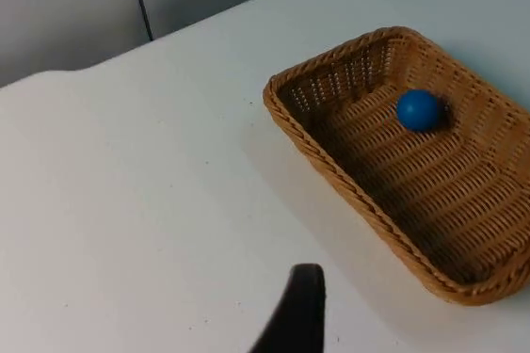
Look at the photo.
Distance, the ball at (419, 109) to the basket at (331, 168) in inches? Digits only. 5
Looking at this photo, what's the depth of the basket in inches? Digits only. 21
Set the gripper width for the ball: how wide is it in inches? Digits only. 2
